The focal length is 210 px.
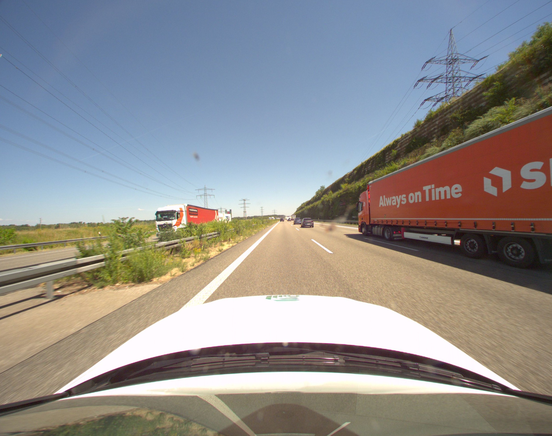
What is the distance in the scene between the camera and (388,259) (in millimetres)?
7229

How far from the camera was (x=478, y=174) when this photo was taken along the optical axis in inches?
267

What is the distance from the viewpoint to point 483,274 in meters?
5.09

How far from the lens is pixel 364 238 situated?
14019mm

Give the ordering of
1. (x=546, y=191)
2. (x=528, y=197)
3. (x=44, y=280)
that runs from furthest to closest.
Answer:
(x=528, y=197)
(x=546, y=191)
(x=44, y=280)

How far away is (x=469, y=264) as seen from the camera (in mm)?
6161

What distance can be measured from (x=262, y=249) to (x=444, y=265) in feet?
23.3

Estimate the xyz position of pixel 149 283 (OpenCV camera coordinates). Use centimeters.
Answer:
(-319, 161, 504)

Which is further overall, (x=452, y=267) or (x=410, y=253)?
(x=410, y=253)

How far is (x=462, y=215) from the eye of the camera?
7.39 m

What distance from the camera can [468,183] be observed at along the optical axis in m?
7.11

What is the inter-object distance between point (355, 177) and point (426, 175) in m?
59.9

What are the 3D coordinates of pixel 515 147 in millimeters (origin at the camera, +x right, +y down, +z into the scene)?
(6472, -1884, 5674)

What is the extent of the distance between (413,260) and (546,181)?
3.64 metres

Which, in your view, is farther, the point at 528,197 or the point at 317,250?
the point at 317,250

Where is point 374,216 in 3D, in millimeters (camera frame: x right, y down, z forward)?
(6693, -7, 14586)

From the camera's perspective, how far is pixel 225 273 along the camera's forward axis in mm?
5833

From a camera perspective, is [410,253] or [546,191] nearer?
[546,191]

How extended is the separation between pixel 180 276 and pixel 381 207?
12398 mm

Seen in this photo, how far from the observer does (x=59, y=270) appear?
4192 millimetres

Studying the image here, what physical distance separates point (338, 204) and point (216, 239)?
5208cm

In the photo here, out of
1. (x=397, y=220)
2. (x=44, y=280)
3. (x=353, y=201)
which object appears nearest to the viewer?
(x=44, y=280)

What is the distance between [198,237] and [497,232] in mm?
11356
